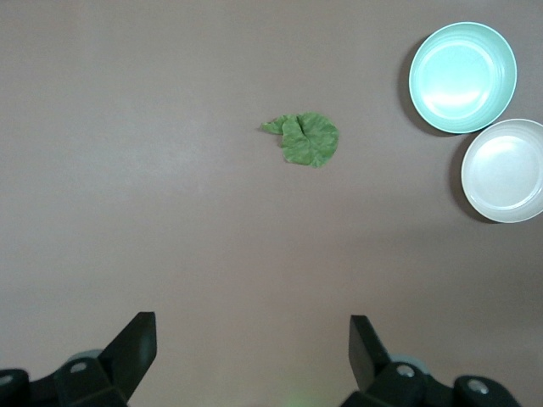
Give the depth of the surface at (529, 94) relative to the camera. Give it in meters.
It's 0.627 m away.
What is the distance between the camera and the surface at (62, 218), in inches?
The surface at (62, 218) sits about 26.2 in away.
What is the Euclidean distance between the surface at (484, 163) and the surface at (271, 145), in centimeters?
It comes to 41.7 cm.
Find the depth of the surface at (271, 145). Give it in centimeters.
64.6 cm from the camera.
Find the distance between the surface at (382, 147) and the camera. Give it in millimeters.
I'd estimate 644 mm.
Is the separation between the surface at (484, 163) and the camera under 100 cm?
Yes
